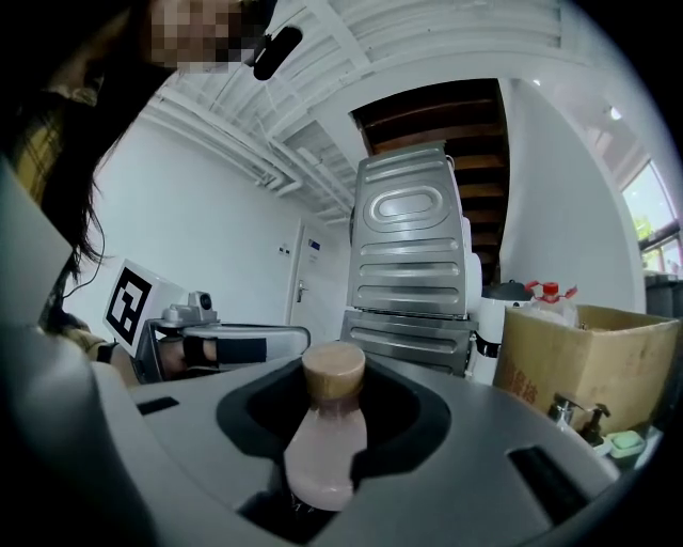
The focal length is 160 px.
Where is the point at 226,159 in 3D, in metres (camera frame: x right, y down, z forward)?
(-1.212, -1.245, 1.296)

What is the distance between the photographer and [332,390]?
8.2 centimetres

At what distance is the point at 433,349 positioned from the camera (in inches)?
19.14

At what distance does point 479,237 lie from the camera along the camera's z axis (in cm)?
149.7

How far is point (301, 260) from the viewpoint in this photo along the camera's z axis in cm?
235.9

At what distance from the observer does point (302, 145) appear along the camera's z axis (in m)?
1.533

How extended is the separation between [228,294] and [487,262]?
3036mm

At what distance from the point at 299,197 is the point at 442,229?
229.4cm

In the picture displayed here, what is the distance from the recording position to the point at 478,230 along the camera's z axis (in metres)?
1.472

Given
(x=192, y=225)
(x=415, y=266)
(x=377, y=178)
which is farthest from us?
(x=192, y=225)

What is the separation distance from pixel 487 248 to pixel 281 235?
2624 mm

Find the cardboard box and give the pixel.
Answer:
(576, 369)

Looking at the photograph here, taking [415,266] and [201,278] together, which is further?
[201,278]

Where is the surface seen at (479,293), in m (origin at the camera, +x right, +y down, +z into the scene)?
(0.498, 0.063, 0.466)

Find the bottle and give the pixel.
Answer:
(324, 443)

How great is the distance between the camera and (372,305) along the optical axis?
638mm

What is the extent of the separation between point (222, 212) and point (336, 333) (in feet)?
8.819

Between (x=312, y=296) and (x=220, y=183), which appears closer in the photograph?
(x=220, y=183)

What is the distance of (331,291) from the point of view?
9.555 ft
